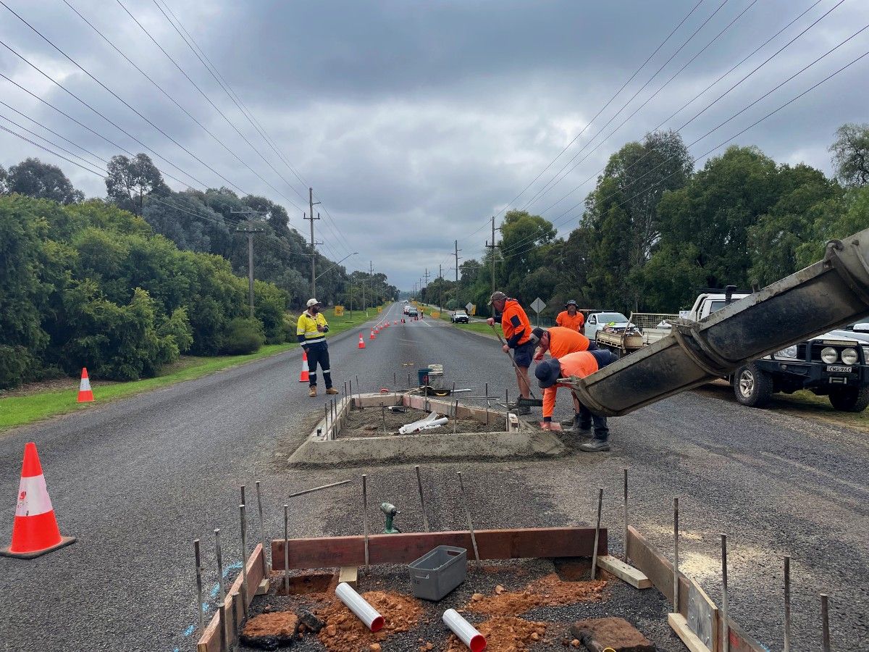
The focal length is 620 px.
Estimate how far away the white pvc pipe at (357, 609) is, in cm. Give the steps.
Edges: (338, 585), (381, 628)
Real size ≈ 34.6 cm
Size in the image = sqrt((381 - 338)^2 + (628 - 585)^2) = 61 px
Distance = focal length * real size / size in the image = 620 * 34.6 / 61 = 351.7 cm
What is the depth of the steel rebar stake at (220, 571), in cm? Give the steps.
Edges: (217, 528), (222, 605)
Real size ≈ 39.7 cm
Size in the image = sqrt((222 - 217)^2 + (605 - 528)^2) = 77 px
Distance = focal length * real size / size in the image = 620 * 39.7 / 77 = 319.7 cm
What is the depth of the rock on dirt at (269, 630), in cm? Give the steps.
Edges: (241, 633), (297, 629)
Real size ≈ 30.8 cm
Size in the image = sqrt((297 - 241)^2 + (633 - 629)^2) = 56 px
Distance = focal length * real size / size in the image = 620 * 30.8 / 56 = 341.0 cm
